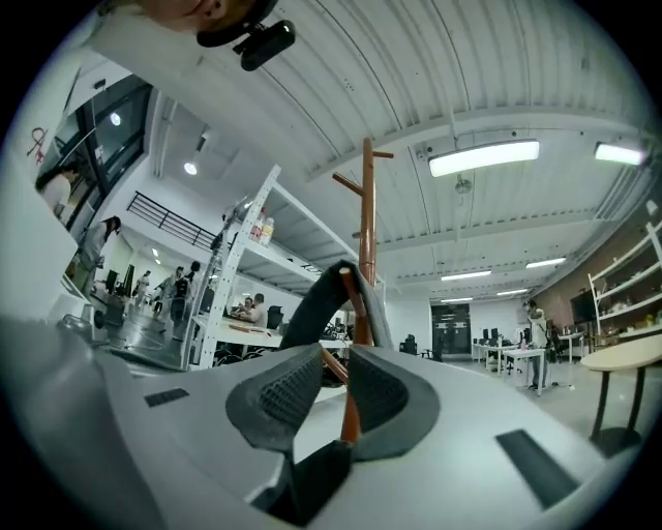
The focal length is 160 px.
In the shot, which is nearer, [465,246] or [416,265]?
[465,246]

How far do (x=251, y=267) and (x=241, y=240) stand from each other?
395mm

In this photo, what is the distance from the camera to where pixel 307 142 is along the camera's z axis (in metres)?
1.47

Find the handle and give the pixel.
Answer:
[355, 293]

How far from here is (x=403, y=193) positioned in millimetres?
1935

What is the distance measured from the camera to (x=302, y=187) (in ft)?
6.84

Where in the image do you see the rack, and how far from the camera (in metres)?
[367, 208], 0.326 metres

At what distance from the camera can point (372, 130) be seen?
4.181ft

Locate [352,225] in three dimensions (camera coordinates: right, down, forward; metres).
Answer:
(0.355, -0.730, 2.774)

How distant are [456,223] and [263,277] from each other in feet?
9.10

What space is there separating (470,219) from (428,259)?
147.1 cm

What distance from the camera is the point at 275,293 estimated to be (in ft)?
12.48

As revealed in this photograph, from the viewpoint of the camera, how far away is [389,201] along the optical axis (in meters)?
2.13

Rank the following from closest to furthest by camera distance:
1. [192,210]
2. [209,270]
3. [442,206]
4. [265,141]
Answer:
1. [209,270]
2. [265,141]
3. [442,206]
4. [192,210]

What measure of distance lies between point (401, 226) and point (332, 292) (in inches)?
109.70

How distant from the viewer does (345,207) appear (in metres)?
2.38

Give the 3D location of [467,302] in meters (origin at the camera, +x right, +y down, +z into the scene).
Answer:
(5.096, 1.423, 4.765)

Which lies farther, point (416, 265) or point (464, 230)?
point (416, 265)

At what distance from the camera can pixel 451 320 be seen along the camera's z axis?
191.31 inches
